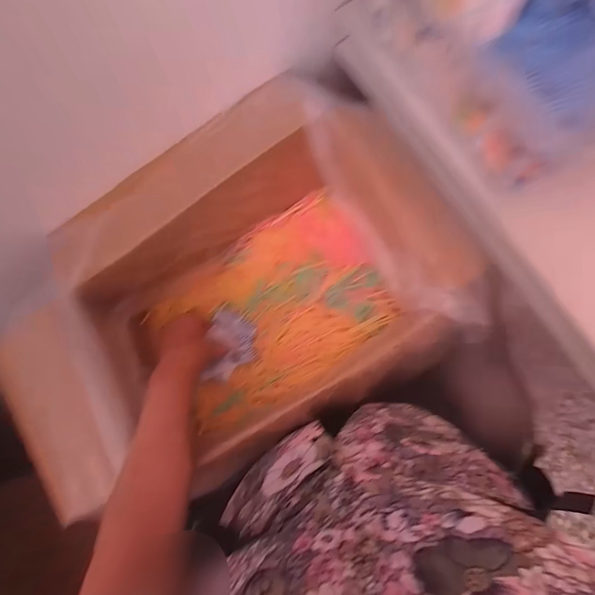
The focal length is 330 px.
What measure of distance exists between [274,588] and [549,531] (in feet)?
0.609

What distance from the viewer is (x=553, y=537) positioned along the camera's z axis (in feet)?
0.673

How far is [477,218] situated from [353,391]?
0.783 ft

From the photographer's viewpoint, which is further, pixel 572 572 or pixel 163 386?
pixel 163 386

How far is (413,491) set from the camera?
0.247 m

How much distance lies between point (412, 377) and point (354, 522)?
0.189 m

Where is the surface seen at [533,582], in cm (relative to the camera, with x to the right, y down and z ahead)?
(13.6, 16.4, 17.8)

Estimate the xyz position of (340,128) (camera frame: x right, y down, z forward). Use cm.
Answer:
(5.0, -19.2, 39.5)

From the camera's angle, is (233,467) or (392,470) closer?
(392,470)

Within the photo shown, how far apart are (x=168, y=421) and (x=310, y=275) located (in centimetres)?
30.1

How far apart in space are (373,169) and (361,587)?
1.195ft

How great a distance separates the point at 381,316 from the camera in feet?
1.545

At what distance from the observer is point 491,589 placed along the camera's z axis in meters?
0.178

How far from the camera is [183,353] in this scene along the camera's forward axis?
40.0cm

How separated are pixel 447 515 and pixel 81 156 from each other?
2.013 ft

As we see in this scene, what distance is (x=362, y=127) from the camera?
0.408 meters

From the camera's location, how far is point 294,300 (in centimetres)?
52.8

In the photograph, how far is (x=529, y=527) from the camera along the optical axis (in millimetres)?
211

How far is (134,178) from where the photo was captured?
0.418 m

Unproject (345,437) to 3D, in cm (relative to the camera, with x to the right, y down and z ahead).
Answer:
(4.9, 14.1, 32.3)

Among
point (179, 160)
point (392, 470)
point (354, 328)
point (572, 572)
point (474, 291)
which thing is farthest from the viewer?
point (354, 328)

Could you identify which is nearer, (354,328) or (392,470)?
(392,470)

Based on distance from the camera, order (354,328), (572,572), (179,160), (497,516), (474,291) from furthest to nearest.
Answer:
(354,328), (179,160), (474,291), (497,516), (572,572)
